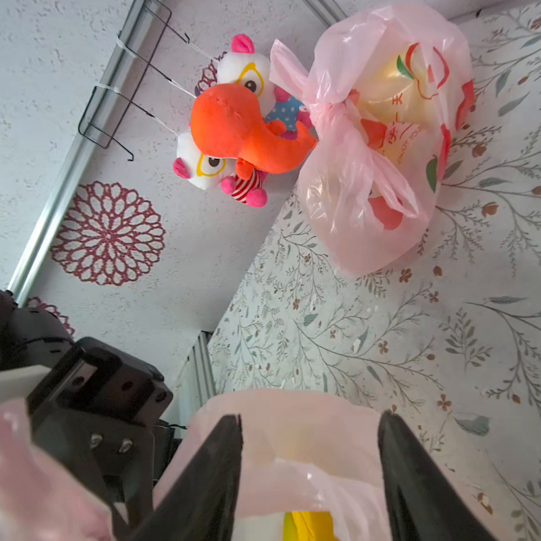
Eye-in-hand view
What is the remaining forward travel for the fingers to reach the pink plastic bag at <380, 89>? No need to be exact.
0.34 m more.
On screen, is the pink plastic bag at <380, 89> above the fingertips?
Yep.
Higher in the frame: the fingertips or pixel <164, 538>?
In the frame, the fingertips appear higher than pixel <164, 538>.
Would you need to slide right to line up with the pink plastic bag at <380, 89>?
yep
